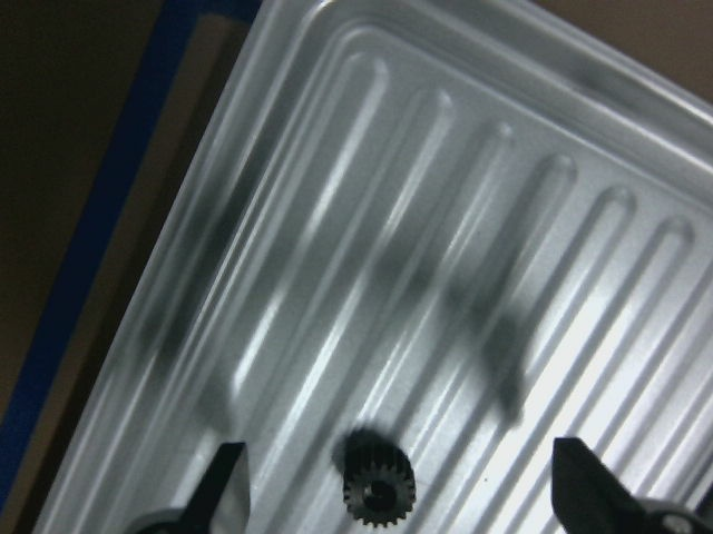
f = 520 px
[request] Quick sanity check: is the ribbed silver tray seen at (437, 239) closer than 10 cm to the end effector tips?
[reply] yes
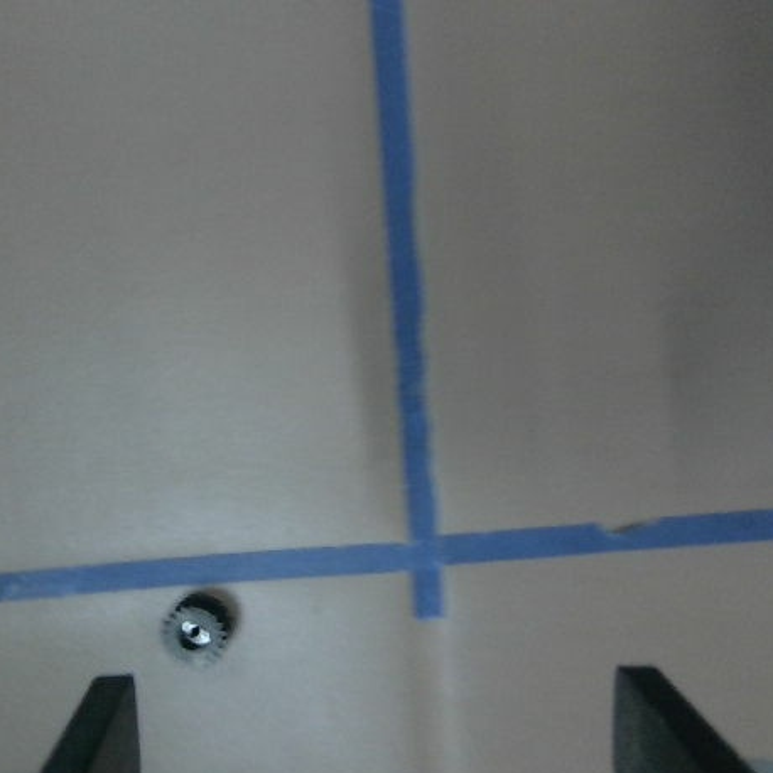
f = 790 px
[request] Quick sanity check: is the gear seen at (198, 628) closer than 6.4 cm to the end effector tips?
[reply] no
